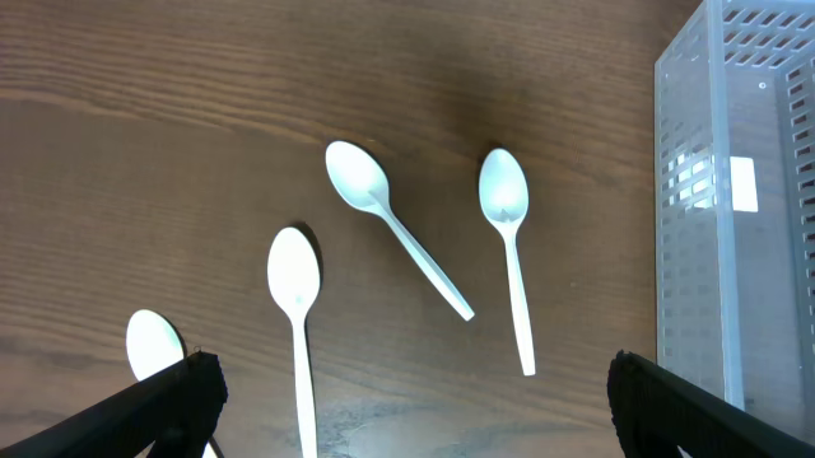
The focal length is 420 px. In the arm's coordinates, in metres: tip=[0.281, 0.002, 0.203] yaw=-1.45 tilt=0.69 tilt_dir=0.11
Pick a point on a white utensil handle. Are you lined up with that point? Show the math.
White utensil handle: at (513, 266)
Spot straight below the gripper: (405, 343)
Error right in the image ≈ 0.082 m
Error up in the image ≈ 0.058 m
Image right, in the arm's axes = (cos(yaw), sin(yaw)) = (cos(-1.45), sin(-1.45)) = (0.121, -0.993)
Image up, in the arm's axes = (-sin(yaw), cos(yaw)) = (0.993, 0.121)
Move = error right × image right + error up × image up = 0.082 × (0.121, -0.993) + 0.058 × (0.993, 0.121) = (0.068, -0.074) m
New position = tip + move = (0.281, 0.002) + (0.068, -0.074) = (0.349, -0.072) m
Distance to move = √(0.068² + (-0.074)²) = 0.100 m
Lined up (within 0.02 m)? 0.100 ≥ 0.02, so no
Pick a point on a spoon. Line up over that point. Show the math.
Spoon: at (358, 177)
Spot straight below the gripper: (405, 343)
Error right in the image ≈ -0.037 m
Error up in the image ≈ 0.124 m
Image right, in the arm's axes = (cos(yaw), sin(yaw)) = (cos(-1.45), sin(-1.45)) = (0.121, -0.993)
Image up, in the arm's axes = (-sin(yaw), cos(yaw)) = (0.993, 0.121)
Move = error right × image right + error up × image up = -0.037 × (0.121, -0.993) + 0.124 × (0.993, 0.121) = (0.119, 0.052) m
New position = tip + move = (0.281, 0.002) + (0.119, 0.052) = (0.400, 0.054) m
Distance to move = √(0.119² + 0.052²) = 0.130 m
Lined up before the move (within 0.02 m)? 0.130 ≥ 0.02, so no
